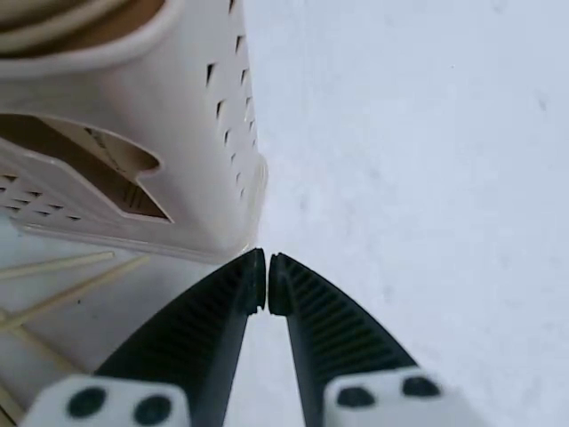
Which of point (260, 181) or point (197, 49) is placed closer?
point (197, 49)

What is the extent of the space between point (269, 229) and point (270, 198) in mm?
19

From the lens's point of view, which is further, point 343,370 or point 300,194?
point 300,194

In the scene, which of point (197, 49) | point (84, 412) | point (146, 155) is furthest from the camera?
point (146, 155)

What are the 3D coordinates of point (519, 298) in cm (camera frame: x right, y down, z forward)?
(12.3, 4.7, 20.8)

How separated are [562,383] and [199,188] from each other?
19.5 cm

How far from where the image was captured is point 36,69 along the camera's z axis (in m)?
0.076

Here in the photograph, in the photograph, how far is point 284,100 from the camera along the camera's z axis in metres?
0.257

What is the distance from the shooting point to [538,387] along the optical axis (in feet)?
0.632

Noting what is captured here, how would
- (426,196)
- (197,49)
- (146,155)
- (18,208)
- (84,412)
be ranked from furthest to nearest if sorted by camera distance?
(426,196), (18,208), (146,155), (197,49), (84,412)

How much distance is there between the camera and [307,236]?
0.224m

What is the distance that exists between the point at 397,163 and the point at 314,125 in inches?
2.17

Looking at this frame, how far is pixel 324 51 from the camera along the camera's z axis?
0.270 metres

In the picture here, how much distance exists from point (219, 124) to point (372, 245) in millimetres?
127

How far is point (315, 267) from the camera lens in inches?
8.55

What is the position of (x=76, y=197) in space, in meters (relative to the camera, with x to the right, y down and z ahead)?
(-0.079, -0.004, 0.158)

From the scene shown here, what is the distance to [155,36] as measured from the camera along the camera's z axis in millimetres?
74

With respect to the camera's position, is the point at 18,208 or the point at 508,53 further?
the point at 508,53

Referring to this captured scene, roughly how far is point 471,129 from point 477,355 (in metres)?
0.129

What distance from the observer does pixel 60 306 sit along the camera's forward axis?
21.4cm

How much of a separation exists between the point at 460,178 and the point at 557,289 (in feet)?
0.247

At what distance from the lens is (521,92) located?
25.3cm

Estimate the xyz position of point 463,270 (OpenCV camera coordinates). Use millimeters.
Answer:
(97, 33, 214)
